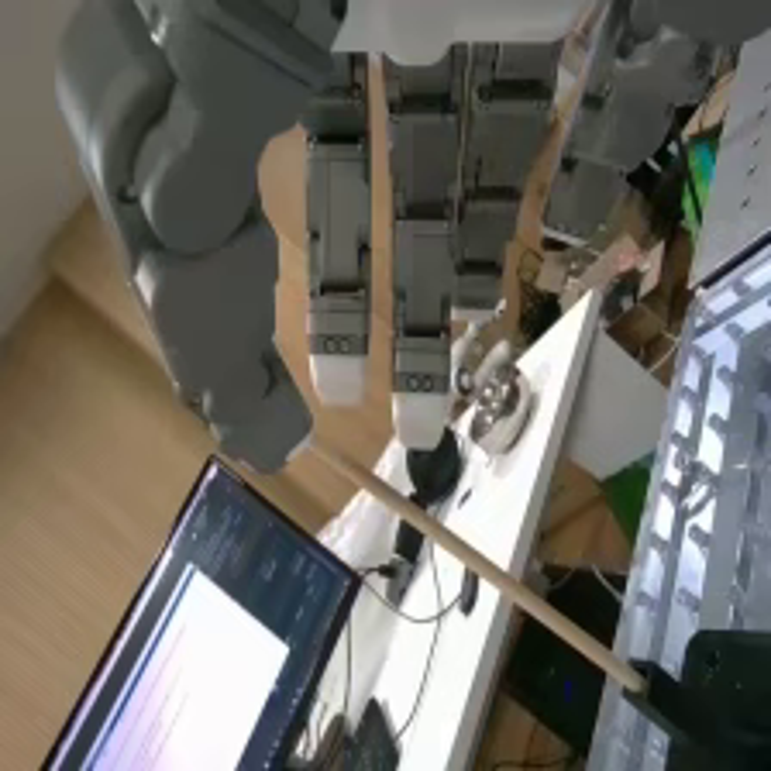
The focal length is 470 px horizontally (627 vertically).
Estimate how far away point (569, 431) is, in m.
0.642
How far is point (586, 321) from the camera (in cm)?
66.1
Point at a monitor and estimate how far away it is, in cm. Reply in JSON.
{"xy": [222, 655], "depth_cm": 78.0}
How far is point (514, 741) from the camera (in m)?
1.526
